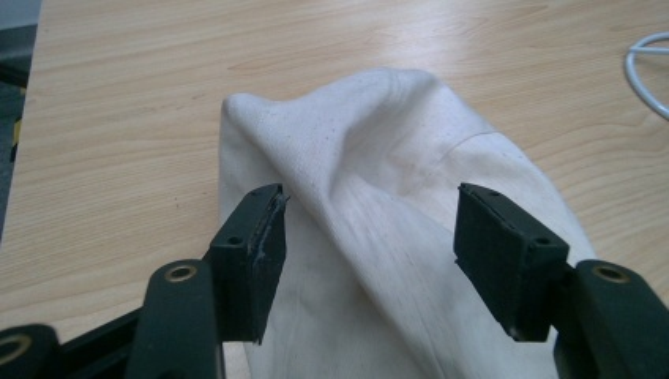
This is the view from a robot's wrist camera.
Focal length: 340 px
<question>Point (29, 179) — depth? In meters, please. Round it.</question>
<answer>approx. 0.23 m</answer>
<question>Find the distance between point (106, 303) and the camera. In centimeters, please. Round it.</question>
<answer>approx. 19 cm</answer>
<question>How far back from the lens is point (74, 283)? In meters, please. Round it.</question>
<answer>approx. 0.20 m</answer>
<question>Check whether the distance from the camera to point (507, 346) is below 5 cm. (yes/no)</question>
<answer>no</answer>
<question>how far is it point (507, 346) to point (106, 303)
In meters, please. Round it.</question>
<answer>approx. 0.20 m</answer>
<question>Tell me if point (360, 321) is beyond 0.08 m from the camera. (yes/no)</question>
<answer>yes</answer>
